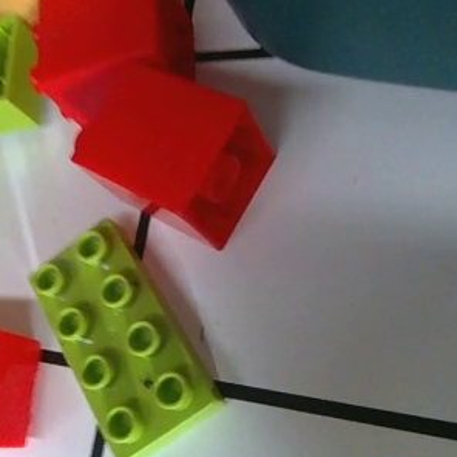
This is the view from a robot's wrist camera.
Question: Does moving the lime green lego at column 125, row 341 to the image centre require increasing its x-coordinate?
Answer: yes

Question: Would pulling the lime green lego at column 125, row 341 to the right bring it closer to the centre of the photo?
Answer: yes

